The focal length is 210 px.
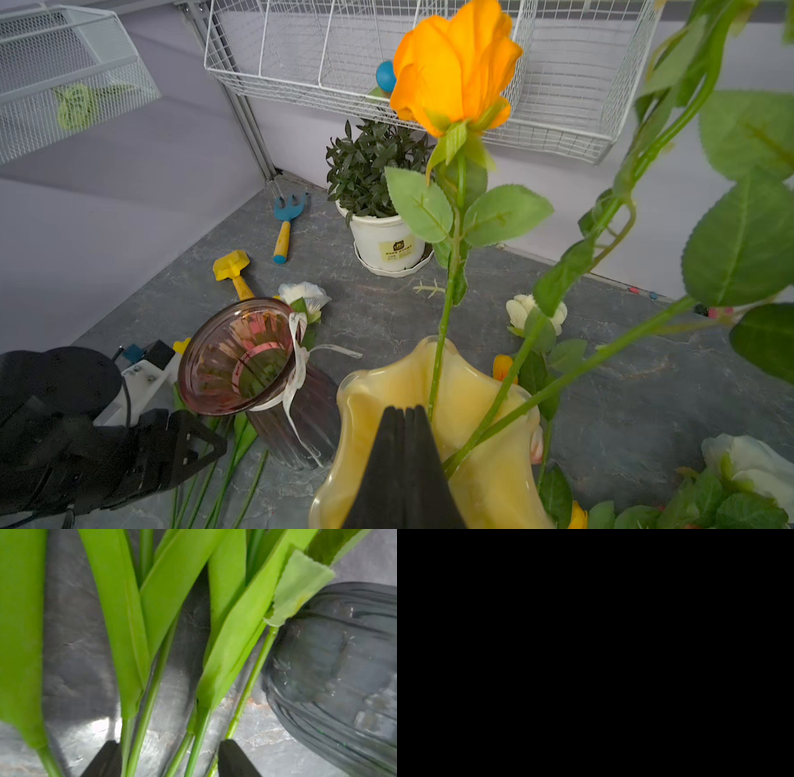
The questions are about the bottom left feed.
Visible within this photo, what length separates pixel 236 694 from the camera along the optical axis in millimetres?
151

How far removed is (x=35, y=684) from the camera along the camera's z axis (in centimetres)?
7.3

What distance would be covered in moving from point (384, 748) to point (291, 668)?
0.047 m

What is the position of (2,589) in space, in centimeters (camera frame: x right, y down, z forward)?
(-6.2, -1.9, 5.7)

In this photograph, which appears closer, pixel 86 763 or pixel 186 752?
pixel 86 763

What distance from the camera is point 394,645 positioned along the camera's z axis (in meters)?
0.108

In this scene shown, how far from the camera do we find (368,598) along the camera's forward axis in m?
0.120

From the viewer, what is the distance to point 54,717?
0.302 ft

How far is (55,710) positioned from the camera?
0.091 metres

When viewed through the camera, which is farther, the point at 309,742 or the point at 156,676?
the point at 309,742

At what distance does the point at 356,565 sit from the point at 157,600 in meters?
0.171

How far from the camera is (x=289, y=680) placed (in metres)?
0.135

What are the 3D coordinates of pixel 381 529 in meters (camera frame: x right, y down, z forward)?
(0.136, -0.088, 0.175)

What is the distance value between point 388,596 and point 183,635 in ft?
0.332

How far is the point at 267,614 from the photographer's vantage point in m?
0.102

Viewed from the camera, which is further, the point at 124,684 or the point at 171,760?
the point at 171,760

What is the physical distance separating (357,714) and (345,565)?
10.6 cm

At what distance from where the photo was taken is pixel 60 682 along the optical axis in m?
0.088

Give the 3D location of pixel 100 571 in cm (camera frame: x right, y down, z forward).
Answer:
(-3.4, -2.6, 6.6)

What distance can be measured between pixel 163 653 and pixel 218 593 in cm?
3.8

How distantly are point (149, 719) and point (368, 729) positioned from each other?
0.340ft

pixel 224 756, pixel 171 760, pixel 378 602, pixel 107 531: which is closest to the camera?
pixel 107 531

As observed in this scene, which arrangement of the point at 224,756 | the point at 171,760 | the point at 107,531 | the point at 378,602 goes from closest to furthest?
the point at 107,531
the point at 224,756
the point at 378,602
the point at 171,760
